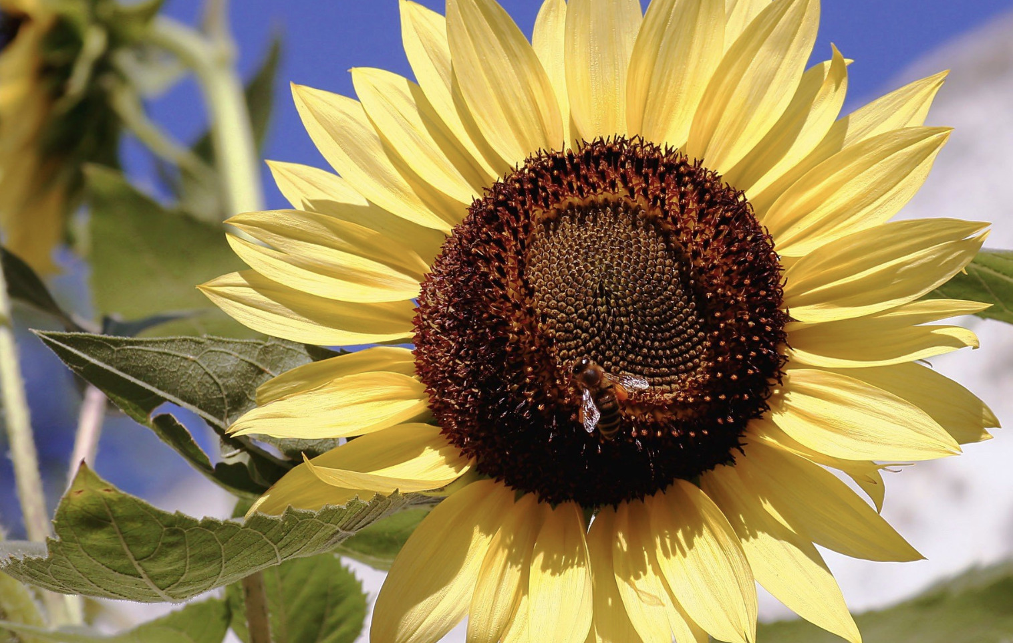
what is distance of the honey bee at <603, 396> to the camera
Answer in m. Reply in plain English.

In camera coordinates, the honey bee at <603, 396> has a depth of 0.286 meters.

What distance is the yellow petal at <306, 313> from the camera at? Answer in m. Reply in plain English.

From where the picture was taken, the yellow petal at <306, 313> is about 0.307 meters away.

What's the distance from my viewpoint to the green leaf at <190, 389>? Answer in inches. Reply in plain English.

From where the picture was taken, the green leaf at <190, 389> is about 11.3 inches away.

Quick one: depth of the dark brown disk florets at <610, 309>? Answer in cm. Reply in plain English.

Along the camera's viewing axis, the dark brown disk florets at <610, 309> is 29.5 centimeters out.

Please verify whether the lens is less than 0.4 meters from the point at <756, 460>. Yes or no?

Yes.

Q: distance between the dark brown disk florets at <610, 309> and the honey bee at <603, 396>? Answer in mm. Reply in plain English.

As the crow flies, the dark brown disk florets at <610, 309> to the honey bee at <603, 396> is 19 millimeters.

